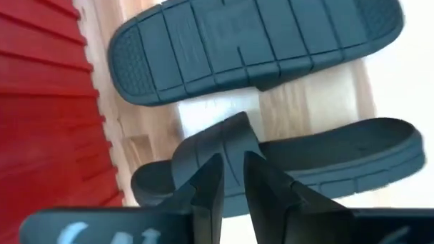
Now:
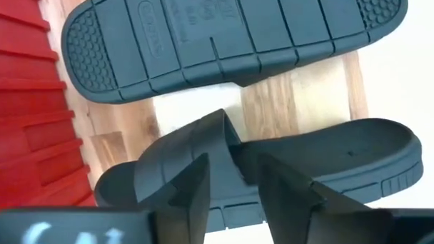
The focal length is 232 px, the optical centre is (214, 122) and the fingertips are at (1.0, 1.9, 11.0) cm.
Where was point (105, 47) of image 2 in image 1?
[146, 57]
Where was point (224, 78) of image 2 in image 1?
[249, 83]
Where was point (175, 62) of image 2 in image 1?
[207, 68]
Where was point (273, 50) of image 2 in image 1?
[291, 58]
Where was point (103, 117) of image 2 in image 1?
[131, 121]
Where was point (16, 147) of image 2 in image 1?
[55, 146]
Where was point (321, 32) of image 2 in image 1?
[331, 42]
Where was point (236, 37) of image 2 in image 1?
[259, 47]
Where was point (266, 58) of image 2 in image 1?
[285, 64]
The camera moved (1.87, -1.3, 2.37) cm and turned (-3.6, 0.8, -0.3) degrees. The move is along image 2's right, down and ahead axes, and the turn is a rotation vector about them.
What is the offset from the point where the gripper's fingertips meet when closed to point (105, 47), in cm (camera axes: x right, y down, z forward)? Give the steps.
Match in image 1: (146, 57)
Lens distortion: small
Corrected for the turn = (146, 57) rotated by (3.6, -0.8, 0.3) degrees = (141, 40)
Shift in x = 141 − 105 = 36 px
Pixels from centre = 141 − 214 = -73 px
Depth = (focal length × move right − pixels from centre × move ahead) / shift = (232 × 1.87 − (-73) × 2.37) / 36 = (433.84 − (-173.01)) / 36 = 606.85 / 36 = 16.9 cm
Right of the camera ≈ -8.1 cm
Down from the camera ≈ -5.5 cm
From the fingertips = (right, down, depth) − fingertips = (-8.1, -5.5, 16.9) − (1.0, 1.9, 11.0) = (-9.1, -7.4, 5.9) cm
Between the fingers? no
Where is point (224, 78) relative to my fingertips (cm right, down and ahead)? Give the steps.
Match in image 1: (249, 83)
Lens distortion: small
Corrected for the turn = (249, 83) rotated by (3.6, -0.8, 0.3) degrees = (246, 68)
Shift in x = 246 − 224 = 22 px
Pixels from centre = 246 − 214 = 32 px
Depth = (focal length × move right − pixels from centre × move ahead) / shift = (232 × 1.87 − 32 × 2.37) / 22 = (433.84 − 75.84) / 22 = 358 / 22 = 16.3 cm
Right of the camera = (x − centre x) × depth / focal length = (224 − 214) × 16.3 / 232 = 0.7 cm
Down from the camera = (y − centre y) × depth / focal length = (78 − 122) × 16.3 / 232 = -3.1 cm
From the fingertips = (right, down, depth) − fingertips = (0.7, -3.1, 16.3) − (1.0, 1.9, 11.0) = (-0.3, -5.0, 5.3) cm
Between the fingers? no
